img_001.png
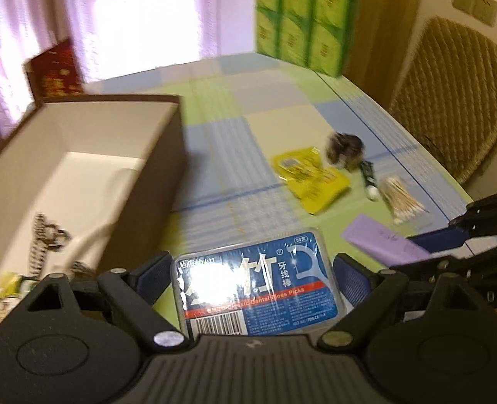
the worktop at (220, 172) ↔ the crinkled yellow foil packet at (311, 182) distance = 13 centimetres
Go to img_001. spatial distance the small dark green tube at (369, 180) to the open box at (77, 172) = 46 centimetres
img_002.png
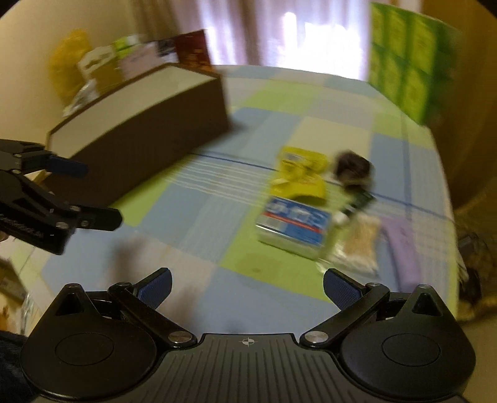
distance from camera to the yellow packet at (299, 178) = 32 centimetres
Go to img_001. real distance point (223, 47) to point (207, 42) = 10 centimetres
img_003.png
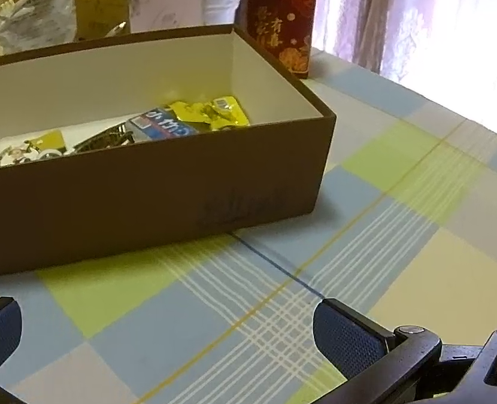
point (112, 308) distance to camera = 36 centimetres
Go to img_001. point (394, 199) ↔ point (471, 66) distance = 66 centimetres
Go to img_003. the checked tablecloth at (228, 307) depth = 37 centimetres
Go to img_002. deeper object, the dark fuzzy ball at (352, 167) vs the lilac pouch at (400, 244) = the dark fuzzy ball
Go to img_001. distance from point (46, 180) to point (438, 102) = 108 centimetres
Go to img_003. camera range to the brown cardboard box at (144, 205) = 38 centimetres
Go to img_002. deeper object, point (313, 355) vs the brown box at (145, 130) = the brown box at (145, 130)
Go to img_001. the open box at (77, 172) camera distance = 41 centimetres
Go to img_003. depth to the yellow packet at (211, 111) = 57 centimetres
